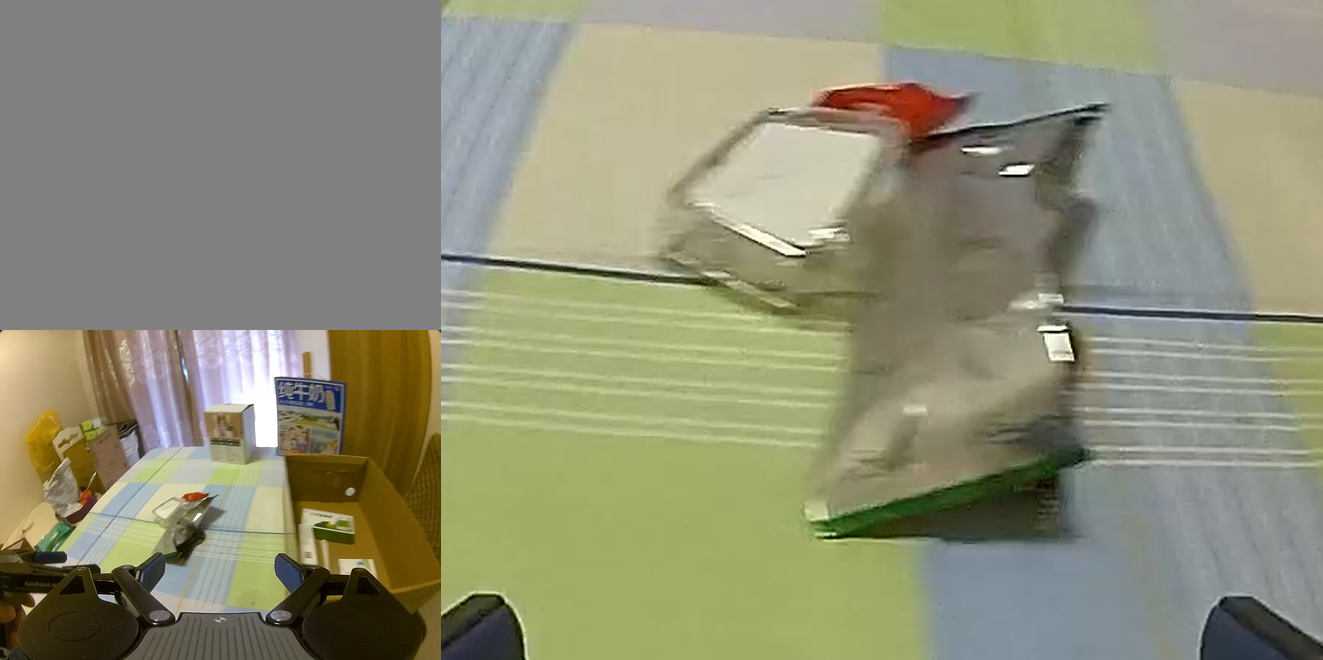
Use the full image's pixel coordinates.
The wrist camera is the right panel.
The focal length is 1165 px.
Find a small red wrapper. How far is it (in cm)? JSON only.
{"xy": [896, 104], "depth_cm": 45.2}
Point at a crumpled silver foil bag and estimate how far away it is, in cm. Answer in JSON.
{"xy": [958, 370], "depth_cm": 32.8}
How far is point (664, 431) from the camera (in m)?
0.355
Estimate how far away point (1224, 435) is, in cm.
38.7
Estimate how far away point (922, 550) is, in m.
0.335
